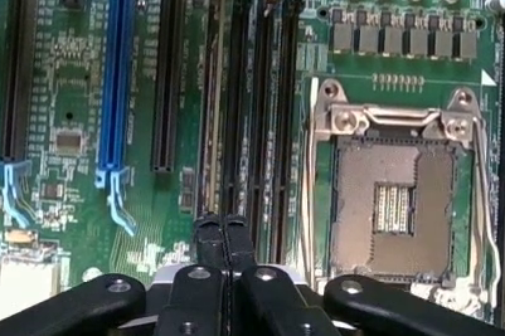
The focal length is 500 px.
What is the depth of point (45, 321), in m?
0.089
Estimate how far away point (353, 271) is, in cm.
20.0
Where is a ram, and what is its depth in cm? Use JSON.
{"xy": [214, 106], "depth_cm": 20.2}
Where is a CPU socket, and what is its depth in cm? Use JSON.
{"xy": [397, 204], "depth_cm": 20.2}
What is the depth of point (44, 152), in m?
0.205
